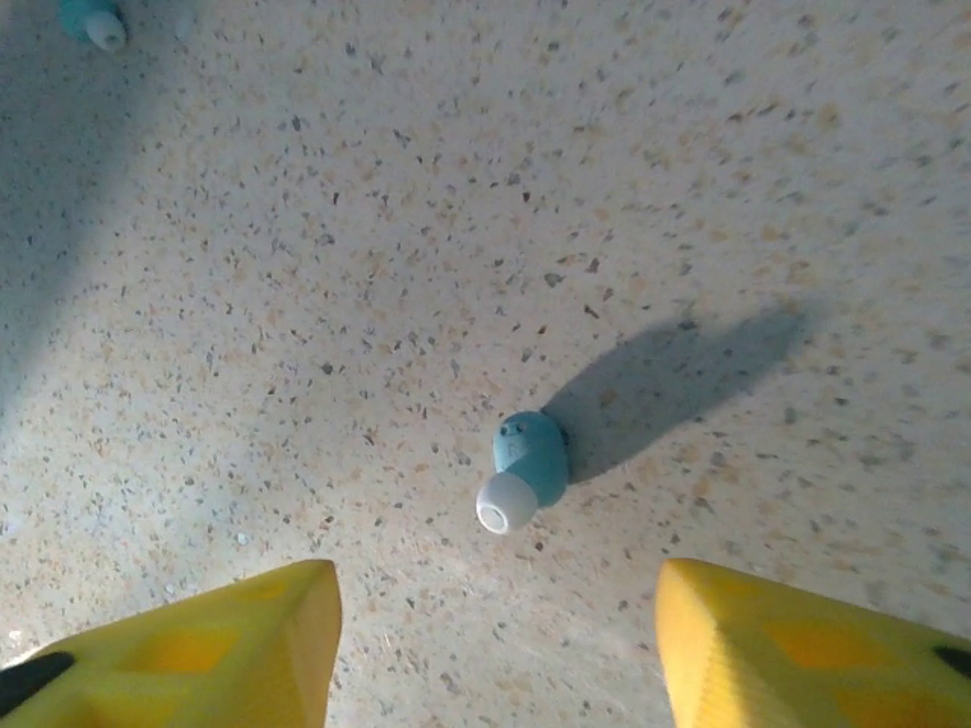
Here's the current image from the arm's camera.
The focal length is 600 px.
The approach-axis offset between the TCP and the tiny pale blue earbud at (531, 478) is 0.032 m.
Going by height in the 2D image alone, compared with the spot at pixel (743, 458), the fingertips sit lower.
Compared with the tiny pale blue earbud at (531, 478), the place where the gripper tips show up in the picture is lower.
